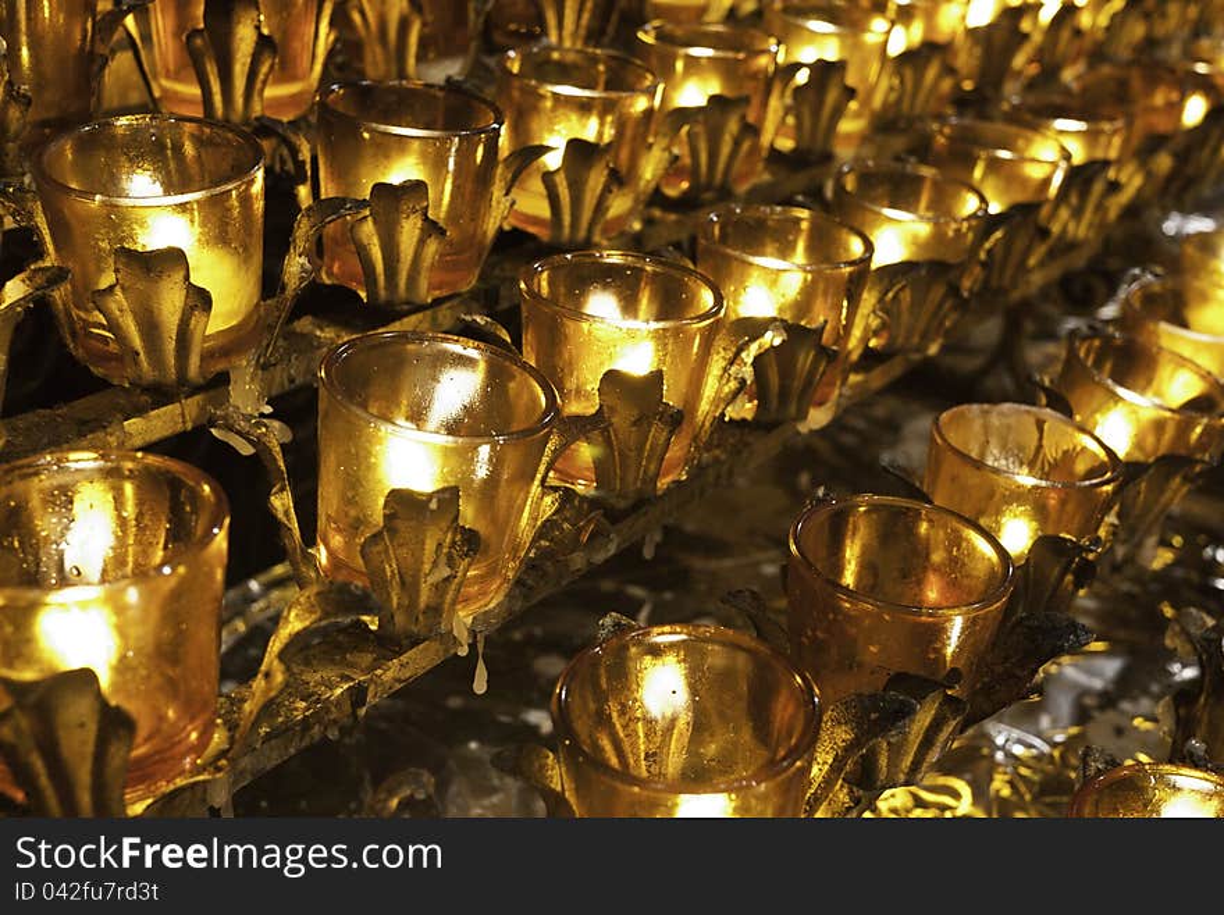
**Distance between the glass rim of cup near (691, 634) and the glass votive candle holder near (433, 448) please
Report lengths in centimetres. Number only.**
7.0

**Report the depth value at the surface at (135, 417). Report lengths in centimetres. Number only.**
50.4

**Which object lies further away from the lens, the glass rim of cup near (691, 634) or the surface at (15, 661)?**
glass rim of cup near (691, 634)

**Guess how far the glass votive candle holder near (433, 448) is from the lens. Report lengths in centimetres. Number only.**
46.8

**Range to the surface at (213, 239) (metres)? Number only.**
0.502

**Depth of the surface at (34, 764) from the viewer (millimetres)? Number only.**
421

